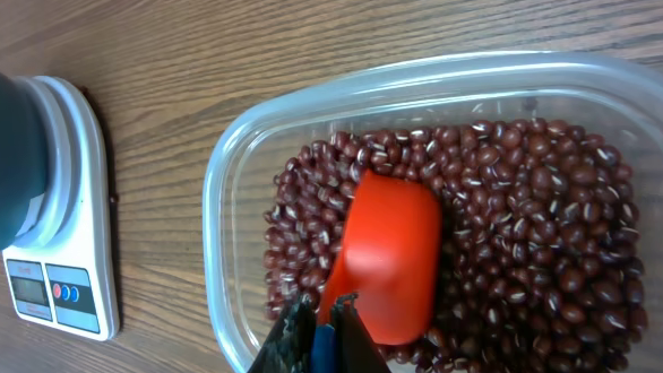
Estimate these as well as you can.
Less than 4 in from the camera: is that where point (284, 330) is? yes
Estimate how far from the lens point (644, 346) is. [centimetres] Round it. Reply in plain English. Relative to the camera, point (644, 346) sits at a depth of 14 cm.
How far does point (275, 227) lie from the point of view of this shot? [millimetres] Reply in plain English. The depth of point (275, 227) is 156 mm.
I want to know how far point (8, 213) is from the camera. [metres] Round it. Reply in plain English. From the viewpoint of this photo, point (8, 213) is 0.25 m away.
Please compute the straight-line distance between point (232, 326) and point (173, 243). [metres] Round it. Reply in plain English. The direct distance between point (232, 326) and point (173, 243) works out to 0.14 m.
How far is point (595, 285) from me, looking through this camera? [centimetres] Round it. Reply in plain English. From the lens, point (595, 285) is about 11 cm away.
